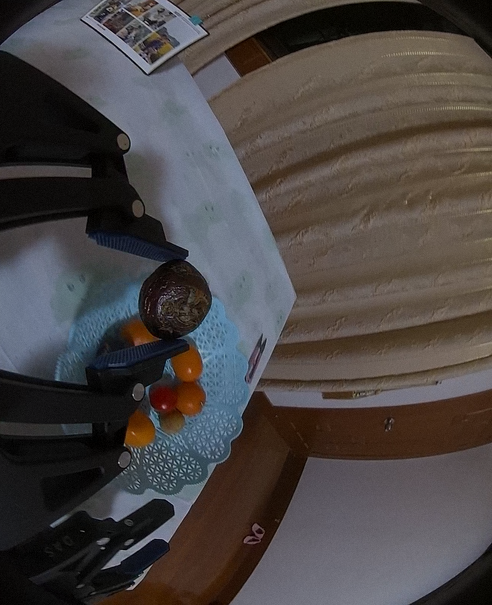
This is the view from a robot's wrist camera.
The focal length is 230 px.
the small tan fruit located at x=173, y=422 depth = 207 mm
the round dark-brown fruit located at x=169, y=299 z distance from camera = 104 mm
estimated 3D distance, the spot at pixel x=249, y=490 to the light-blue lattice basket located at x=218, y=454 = 1757 mm
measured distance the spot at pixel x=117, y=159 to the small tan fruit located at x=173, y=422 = 227 mm
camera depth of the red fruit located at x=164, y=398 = 204 mm
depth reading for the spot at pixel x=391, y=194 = 483 mm
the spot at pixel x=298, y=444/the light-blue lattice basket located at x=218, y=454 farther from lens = the spot at pixel x=298, y=444
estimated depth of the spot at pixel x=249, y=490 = 1371 mm
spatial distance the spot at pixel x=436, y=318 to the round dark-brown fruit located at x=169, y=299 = 795 mm
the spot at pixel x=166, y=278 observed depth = 106 mm
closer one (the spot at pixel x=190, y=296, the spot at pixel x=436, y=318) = the spot at pixel x=190, y=296
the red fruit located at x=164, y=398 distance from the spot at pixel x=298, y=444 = 2050 mm
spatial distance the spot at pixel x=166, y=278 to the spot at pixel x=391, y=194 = 638 mm
